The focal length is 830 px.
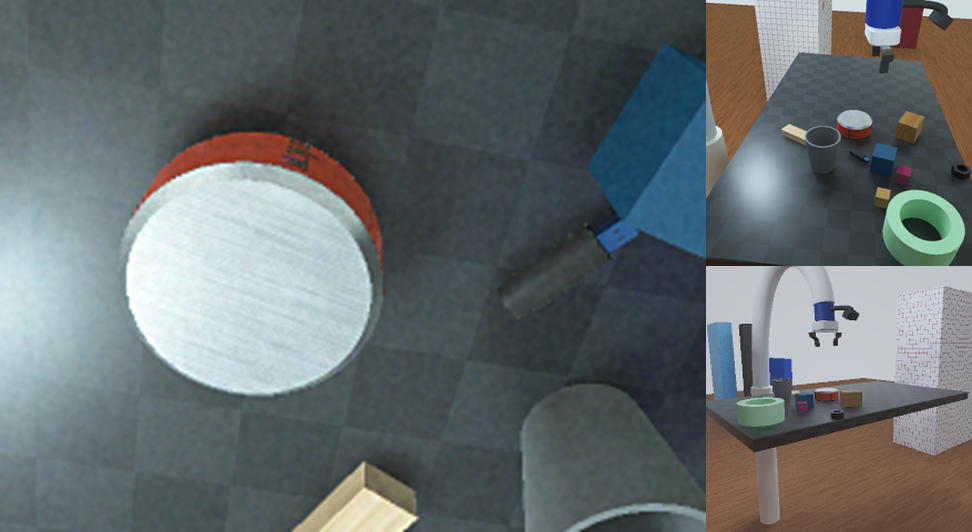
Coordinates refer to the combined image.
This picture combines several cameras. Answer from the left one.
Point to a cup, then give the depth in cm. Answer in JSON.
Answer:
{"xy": [606, 476], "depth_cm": 26.3}

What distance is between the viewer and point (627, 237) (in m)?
0.278

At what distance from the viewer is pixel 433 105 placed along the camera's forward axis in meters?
0.268

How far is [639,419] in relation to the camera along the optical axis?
0.983ft

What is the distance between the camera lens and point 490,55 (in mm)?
261

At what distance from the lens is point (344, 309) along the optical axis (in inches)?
10.36

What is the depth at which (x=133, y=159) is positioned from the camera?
0.277 metres

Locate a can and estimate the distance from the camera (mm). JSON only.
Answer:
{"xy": [251, 266], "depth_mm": 256}

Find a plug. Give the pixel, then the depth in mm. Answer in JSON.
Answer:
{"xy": [562, 266], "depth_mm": 281}

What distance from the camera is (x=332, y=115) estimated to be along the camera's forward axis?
0.270m

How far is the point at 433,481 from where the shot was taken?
0.343m
